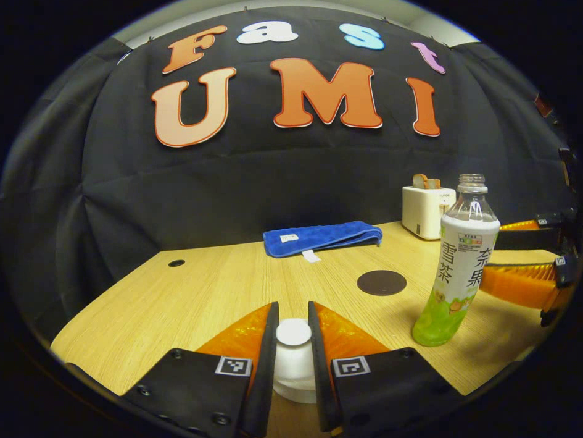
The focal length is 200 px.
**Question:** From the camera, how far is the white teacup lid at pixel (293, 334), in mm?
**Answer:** 102 millimeters

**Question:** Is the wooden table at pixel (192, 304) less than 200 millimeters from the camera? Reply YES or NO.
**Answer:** NO

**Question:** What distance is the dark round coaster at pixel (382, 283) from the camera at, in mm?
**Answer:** 340 millimeters

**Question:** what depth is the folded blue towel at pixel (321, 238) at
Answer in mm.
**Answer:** 590 millimeters

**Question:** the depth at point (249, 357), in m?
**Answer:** 0.074 meters

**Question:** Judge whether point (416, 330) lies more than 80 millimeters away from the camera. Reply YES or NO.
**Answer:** YES

